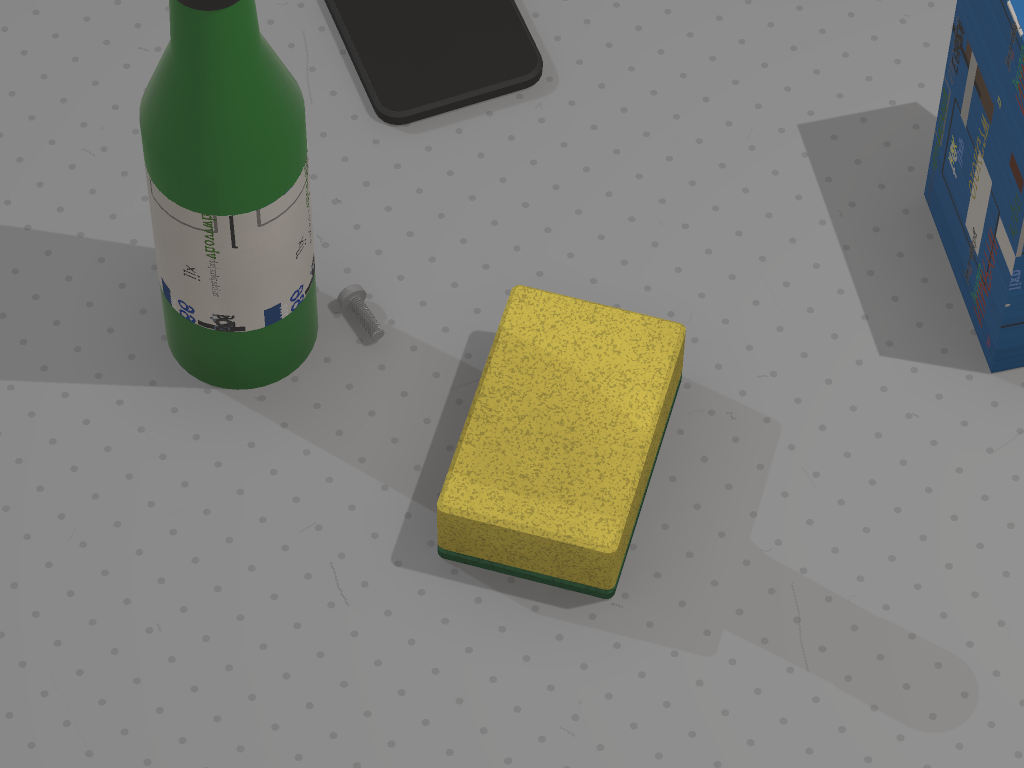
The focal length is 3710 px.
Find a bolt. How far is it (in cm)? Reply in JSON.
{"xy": [360, 310], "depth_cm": 145.3}
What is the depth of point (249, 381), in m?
1.438
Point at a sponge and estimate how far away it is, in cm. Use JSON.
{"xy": [561, 441], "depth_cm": 138.7}
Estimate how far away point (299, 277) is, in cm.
140.2
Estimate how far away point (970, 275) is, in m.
1.450
